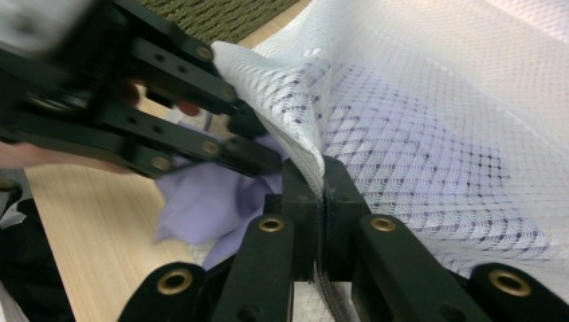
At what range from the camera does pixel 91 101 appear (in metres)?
0.11

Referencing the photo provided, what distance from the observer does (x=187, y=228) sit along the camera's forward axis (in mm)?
196

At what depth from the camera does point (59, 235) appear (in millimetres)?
246

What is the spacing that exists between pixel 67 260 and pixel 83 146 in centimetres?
18.0

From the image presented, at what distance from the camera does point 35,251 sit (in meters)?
0.27

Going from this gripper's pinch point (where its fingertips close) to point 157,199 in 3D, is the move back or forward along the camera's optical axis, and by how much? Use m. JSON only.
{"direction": "forward", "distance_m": 0.137}

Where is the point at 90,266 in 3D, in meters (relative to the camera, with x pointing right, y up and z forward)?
(-0.154, -0.084, 0.231)

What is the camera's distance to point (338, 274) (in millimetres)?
77

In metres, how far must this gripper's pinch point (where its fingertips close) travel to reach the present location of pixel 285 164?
0.01

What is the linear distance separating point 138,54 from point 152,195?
0.513 feet

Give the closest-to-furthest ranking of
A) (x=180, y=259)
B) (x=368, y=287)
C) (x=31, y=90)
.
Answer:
(x=368, y=287) < (x=31, y=90) < (x=180, y=259)

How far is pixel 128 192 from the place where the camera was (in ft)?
0.84

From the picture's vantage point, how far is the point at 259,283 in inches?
2.09

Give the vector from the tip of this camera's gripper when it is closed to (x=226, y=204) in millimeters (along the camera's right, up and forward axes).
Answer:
(-47, -22, 78)

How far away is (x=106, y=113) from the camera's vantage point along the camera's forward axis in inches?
4.57

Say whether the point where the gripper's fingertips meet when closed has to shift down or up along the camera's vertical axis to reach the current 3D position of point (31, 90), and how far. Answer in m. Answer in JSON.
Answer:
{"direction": "up", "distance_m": 0.031}

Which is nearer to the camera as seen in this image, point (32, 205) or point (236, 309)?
point (236, 309)

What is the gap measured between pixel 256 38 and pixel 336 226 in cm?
28.7

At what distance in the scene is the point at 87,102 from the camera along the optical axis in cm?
11.0

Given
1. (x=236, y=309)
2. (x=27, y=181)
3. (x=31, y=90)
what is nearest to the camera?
(x=236, y=309)

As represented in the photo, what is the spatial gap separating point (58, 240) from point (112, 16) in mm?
216

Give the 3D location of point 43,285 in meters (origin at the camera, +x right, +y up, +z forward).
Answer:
(-0.212, -0.110, 0.255)

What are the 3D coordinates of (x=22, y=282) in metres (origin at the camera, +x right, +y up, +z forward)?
(-0.231, -0.108, 0.256)

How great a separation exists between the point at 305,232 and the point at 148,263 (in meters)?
0.20

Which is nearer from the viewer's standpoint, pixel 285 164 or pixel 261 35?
pixel 285 164

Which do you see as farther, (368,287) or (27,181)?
(27,181)

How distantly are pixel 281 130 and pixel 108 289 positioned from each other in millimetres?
213
